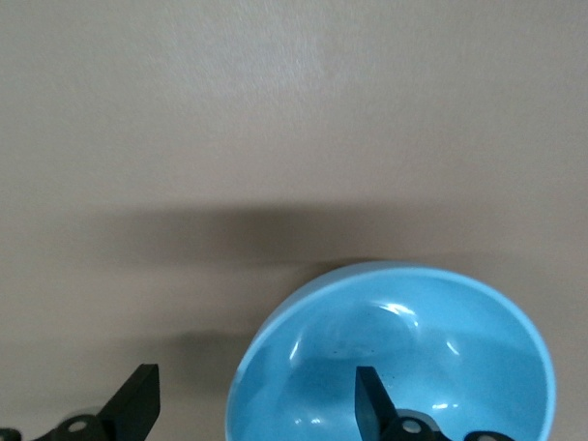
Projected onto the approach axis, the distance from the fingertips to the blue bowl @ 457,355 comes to 0.5 inches.
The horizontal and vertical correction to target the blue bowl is 3.7 inches right and 0.2 inches up.
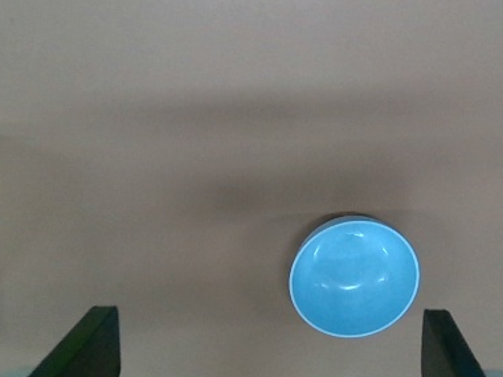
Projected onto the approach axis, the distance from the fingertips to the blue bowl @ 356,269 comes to 15.4 inches.
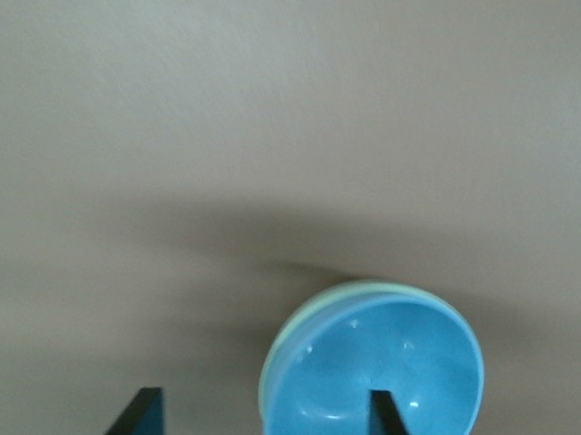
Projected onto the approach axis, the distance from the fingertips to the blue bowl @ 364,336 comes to 5.5 inches.
